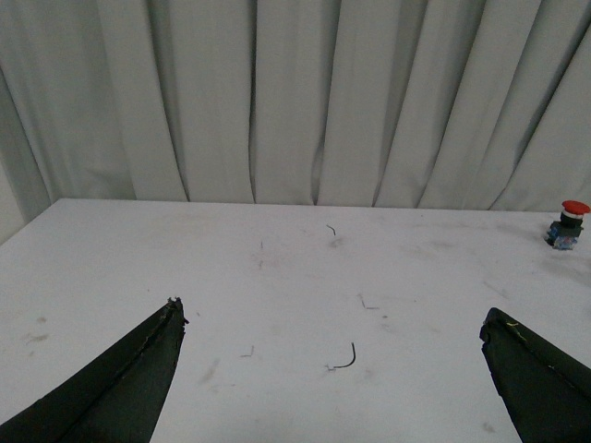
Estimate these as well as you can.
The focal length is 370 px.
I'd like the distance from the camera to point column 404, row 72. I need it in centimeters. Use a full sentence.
Point column 404, row 72 sits 55.8 centimeters from the camera.
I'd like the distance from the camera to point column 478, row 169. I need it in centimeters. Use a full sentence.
Point column 478, row 169 sits 64.2 centimeters from the camera.
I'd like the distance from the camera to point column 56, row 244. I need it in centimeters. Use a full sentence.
Point column 56, row 244 sits 57.2 centimeters from the camera.
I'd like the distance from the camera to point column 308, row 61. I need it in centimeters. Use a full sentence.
Point column 308, row 61 sits 54.4 centimeters from the camera.
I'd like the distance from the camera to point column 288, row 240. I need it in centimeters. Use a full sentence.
Point column 288, row 240 sits 60.2 centimeters from the camera.
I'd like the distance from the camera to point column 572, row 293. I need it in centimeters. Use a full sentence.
Point column 572, row 293 sits 51.4 centimeters from the camera.
